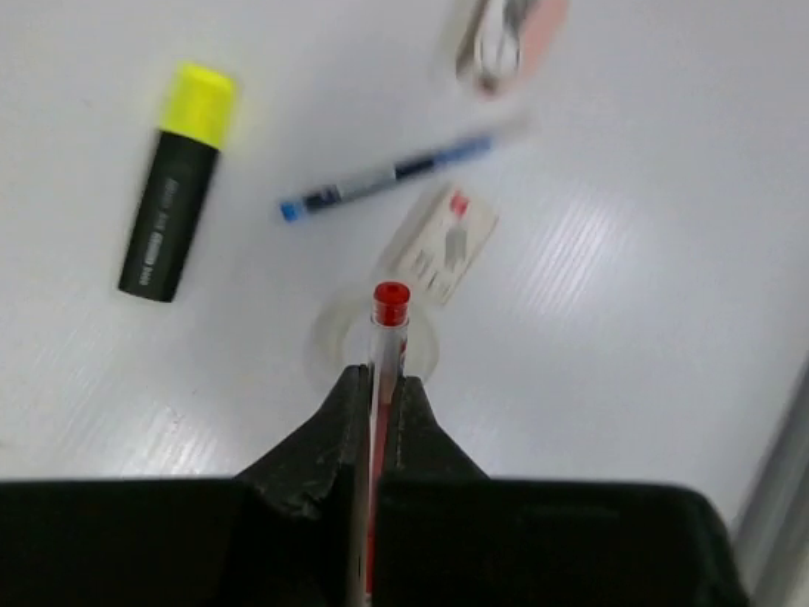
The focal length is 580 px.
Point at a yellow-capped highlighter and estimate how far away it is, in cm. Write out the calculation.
Location: (202, 99)
Edge pixels: (144, 298), (210, 69)
Size in pixels = √((210 − 144)² + (298 − 69)²) = 238 px
Real size ≈ 10.2 cm
Depth = focal length × real size / size in pixels = 580 × 10.2 / 238 = 24.9 cm
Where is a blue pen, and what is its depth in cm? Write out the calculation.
Location: (474, 145)
Edge pixels: (283, 212), (499, 138)
Size in pixels = √((499 − 283)² + (212 − 138)²) = 228 px
Real size ≈ 11.6 cm
Depth = focal length × real size / size in pixels = 580 × 11.6 / 228 = 29.5 cm
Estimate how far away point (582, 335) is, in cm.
31.3
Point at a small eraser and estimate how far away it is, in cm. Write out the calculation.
Location: (439, 256)
Edge pixels: (414, 289), (475, 198)
Size in pixels = √((475 − 414)² + (289 − 198)²) = 110 px
Real size ≈ 5.3 cm
Depth = focal length × real size / size in pixels = 580 × 5.3 / 110 = 27.9 cm
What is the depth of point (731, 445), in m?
0.344
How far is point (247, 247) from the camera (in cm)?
26.6
